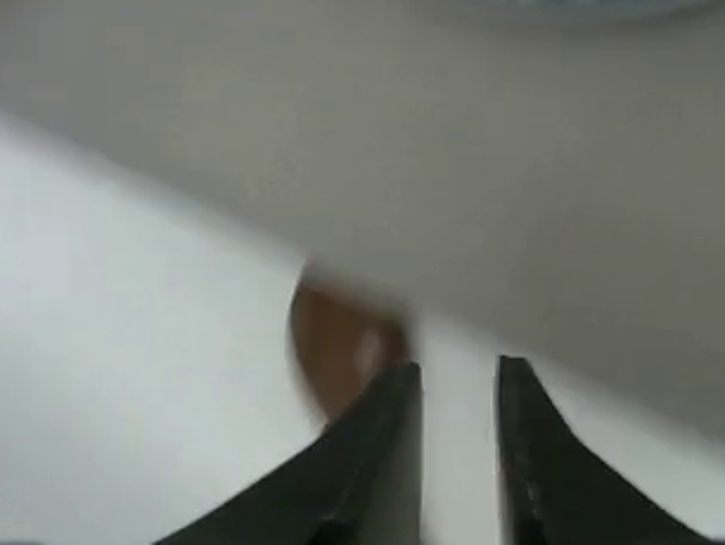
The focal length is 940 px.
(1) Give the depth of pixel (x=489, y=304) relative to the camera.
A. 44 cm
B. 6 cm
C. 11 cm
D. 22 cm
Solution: D
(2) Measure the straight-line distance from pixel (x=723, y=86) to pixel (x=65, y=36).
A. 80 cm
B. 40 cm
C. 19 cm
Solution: C
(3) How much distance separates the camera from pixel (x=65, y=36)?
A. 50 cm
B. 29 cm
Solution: B
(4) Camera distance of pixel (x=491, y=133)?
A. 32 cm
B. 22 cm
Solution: B
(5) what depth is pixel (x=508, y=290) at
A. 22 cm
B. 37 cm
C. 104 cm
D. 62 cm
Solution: A
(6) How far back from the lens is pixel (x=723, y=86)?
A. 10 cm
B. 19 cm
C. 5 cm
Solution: B
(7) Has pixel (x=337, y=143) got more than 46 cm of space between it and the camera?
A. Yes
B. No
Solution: B
